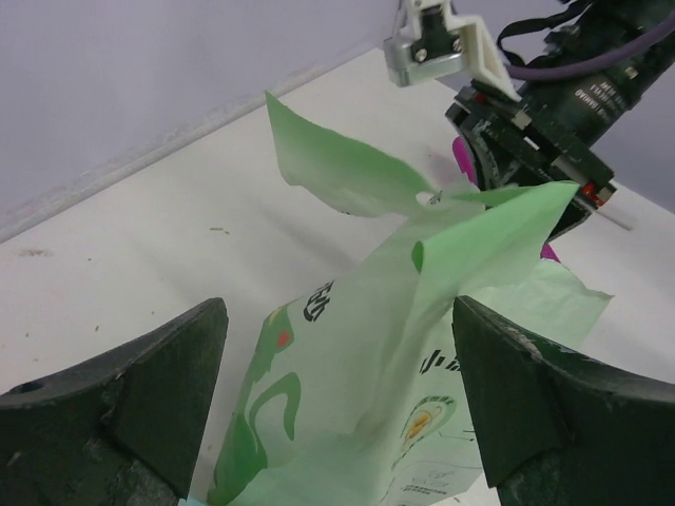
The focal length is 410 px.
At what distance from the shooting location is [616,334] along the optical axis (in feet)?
1.54

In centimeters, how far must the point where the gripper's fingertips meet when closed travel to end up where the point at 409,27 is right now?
15.2

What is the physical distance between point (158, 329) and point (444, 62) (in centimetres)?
19.0

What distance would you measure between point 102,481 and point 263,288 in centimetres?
37.7

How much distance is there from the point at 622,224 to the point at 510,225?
1.805ft

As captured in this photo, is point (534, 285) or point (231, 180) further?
point (231, 180)

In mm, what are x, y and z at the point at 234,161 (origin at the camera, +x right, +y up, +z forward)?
(-147, 121, 552)

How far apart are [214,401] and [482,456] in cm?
31.0

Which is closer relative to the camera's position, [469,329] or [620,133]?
[469,329]

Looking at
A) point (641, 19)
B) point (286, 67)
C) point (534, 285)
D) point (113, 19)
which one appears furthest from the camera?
point (286, 67)

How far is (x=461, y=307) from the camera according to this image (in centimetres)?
13.7

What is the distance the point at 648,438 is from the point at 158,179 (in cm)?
55.1

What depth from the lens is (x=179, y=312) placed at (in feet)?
1.38

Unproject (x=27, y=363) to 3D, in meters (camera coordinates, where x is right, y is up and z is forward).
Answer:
(-0.289, -0.101, 0.371)

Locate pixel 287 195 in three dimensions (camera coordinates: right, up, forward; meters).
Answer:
(-0.073, 0.073, 0.530)

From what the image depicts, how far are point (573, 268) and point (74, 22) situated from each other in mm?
603

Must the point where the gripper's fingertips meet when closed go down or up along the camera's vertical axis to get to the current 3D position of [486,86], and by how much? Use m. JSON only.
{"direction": "up", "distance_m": 0.115}

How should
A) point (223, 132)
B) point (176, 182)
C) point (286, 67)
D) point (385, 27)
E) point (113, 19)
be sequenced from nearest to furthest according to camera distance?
1. point (113, 19)
2. point (176, 182)
3. point (223, 132)
4. point (286, 67)
5. point (385, 27)

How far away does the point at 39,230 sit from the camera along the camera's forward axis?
0.45 metres

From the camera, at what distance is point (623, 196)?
0.61 m

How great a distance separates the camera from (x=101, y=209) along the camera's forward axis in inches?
18.88

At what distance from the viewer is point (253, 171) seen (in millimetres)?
548

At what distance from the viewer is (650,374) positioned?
1.459ft

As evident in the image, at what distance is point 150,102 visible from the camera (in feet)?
1.58

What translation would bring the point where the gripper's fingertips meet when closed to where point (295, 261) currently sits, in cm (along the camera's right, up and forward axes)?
(-5.3, 0.8, 32.4)

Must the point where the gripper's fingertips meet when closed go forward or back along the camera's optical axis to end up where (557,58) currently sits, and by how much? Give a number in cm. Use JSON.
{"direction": "forward", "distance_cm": 8.7}

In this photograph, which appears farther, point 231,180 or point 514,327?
point 231,180
